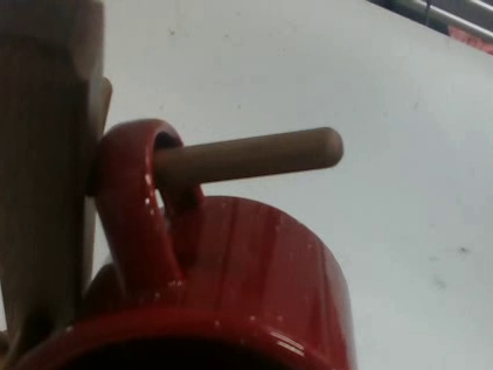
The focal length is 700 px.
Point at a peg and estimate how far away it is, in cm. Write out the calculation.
Pixel: (255, 154)
Endpoints: (154, 172), (343, 145)
Apparent size = sqrt((343 - 154)^2 + (172 - 145)^2) = 191 px
True size ≈ 4.4 cm
Depth = focal length * true size / apparent size = 700 * 4.4 / 191 = 16.1 cm
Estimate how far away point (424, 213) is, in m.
0.561
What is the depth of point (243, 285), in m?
0.164
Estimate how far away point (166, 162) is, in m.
0.163
